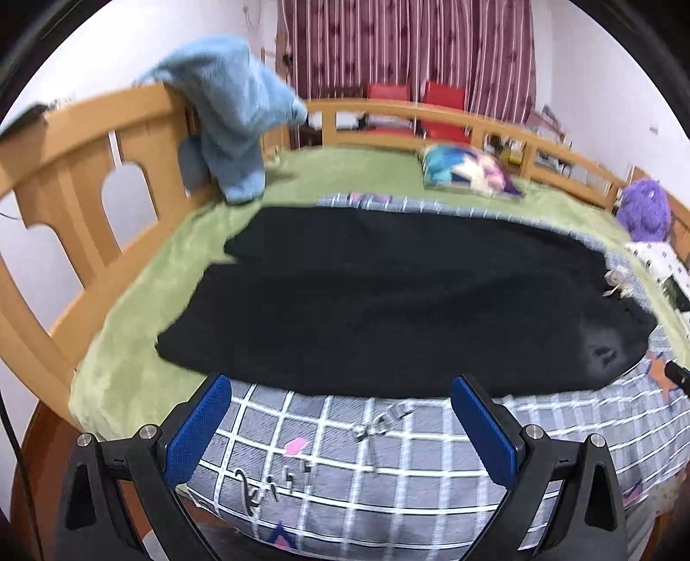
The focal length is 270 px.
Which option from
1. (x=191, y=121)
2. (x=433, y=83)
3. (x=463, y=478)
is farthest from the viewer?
(x=433, y=83)

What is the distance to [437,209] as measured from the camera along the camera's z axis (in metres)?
0.598

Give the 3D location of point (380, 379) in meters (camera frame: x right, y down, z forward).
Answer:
(0.042, 0.087, 0.277)

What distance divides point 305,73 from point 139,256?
90.48 inches

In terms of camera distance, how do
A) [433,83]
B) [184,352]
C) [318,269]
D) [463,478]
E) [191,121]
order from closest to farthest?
1. [463,478]
2. [184,352]
3. [318,269]
4. [191,121]
5. [433,83]

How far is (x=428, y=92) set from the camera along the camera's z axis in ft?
5.148

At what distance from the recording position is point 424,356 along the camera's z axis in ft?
0.971

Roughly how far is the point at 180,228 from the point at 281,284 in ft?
1.180

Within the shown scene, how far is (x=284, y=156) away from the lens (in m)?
1.000

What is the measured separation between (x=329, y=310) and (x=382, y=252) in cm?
17.4

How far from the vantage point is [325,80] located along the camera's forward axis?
5.666 ft

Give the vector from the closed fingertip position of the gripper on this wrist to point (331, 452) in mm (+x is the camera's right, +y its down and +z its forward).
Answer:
(-9, 110, 91)

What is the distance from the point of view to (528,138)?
2.558 ft

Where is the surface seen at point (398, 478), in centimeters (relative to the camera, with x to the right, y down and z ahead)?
(5.3, 16.6, 20.2)

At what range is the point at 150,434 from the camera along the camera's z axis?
0.063 metres

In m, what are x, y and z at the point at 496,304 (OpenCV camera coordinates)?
(0.226, 0.007, 0.340)

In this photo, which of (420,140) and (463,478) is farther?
(420,140)

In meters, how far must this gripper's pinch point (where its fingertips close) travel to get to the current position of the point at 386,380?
0.163

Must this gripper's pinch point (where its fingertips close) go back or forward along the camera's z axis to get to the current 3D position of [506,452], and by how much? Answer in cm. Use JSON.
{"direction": "back", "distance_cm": 6.8}

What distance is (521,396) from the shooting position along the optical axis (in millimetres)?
251

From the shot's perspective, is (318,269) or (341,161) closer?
(318,269)

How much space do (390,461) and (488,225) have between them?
54.7 centimetres

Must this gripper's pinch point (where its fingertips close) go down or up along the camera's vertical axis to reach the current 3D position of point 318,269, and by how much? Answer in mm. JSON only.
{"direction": "up", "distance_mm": 81}

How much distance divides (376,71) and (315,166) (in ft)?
5.443

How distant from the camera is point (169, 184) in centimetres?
48.7

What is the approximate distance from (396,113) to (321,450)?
113.9 cm
